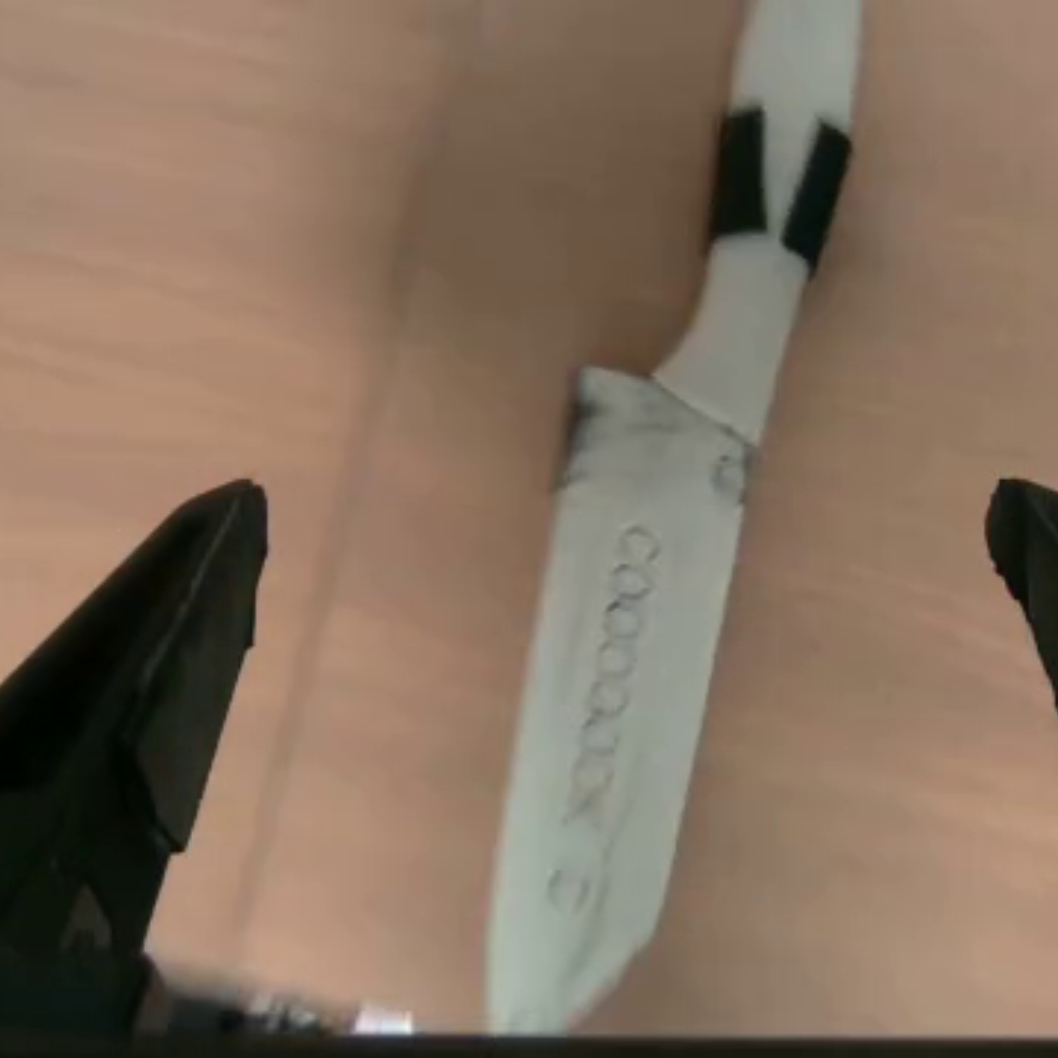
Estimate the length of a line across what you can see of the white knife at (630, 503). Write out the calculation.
Physical size ~ 4.5 cm
Edge pixels: (558, 486), (738, 530)
Apparent size = sqrt((738 - 558)**2 + (530 - 486)**2) = 185 px
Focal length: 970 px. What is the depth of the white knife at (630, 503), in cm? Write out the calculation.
Depth = focal length * physical size / apparent size = 970 * 4.5 / 185 = 23.6 cm
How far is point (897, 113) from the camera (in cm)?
25.2
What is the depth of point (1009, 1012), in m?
0.24
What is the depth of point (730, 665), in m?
0.24
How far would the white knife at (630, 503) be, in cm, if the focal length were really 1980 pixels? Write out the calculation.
Depth = focal length * physical size / apparent size = 1980 * 4.5 / 185 = 48.2 cm
